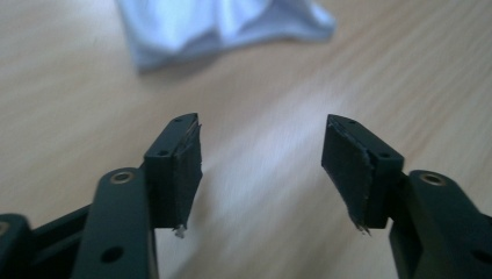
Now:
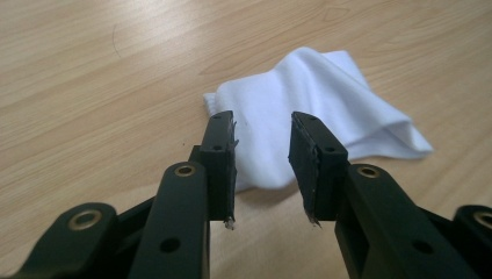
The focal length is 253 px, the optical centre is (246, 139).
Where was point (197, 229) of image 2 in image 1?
on the gripper
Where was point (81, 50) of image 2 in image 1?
out of view
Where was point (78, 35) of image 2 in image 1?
out of view
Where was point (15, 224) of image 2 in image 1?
out of view
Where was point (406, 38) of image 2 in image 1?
out of view
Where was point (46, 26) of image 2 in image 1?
out of view
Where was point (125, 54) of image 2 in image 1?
out of view
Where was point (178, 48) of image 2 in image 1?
out of view
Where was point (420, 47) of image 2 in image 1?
out of view
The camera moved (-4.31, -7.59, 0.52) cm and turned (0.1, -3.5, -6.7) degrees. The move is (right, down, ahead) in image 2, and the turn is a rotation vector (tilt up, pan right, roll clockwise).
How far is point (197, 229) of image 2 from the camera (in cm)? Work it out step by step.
In image 1: it moves with the camera, so can't triangulate
Depth ≈ 5.5 cm
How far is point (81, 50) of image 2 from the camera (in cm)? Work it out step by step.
In image 1: out of view, so can't triangulate
Depth ≈ 20.0 cm
